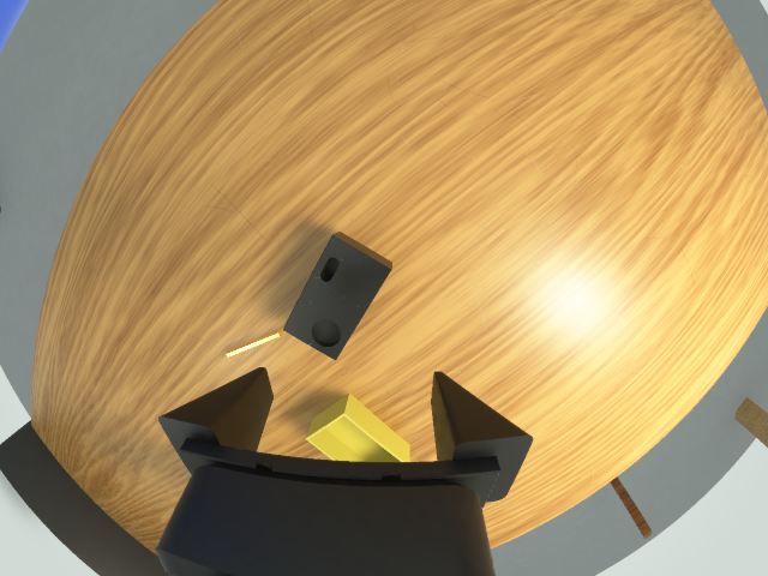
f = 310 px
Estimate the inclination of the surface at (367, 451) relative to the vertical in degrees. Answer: 89
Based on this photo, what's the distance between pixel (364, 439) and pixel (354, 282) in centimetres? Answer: 15.9
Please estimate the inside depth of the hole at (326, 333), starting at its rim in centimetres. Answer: 0.6
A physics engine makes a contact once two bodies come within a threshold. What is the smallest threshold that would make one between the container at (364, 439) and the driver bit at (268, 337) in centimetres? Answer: 7.4
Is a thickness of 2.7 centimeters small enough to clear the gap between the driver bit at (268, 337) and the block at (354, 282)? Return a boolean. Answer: False
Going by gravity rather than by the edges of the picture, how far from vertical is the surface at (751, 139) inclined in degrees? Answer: 90
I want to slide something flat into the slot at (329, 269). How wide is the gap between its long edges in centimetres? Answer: 0.8
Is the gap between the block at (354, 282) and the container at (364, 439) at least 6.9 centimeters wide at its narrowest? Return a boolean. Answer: False
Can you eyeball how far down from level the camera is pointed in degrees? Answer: 75
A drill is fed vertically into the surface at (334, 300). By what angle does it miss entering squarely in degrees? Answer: 0
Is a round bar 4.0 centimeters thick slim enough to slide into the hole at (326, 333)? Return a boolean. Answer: False
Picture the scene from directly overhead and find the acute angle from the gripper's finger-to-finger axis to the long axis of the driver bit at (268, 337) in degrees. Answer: 23
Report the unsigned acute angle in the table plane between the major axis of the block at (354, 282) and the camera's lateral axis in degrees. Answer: 59
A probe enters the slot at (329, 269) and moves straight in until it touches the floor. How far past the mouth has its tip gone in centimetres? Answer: 1.4
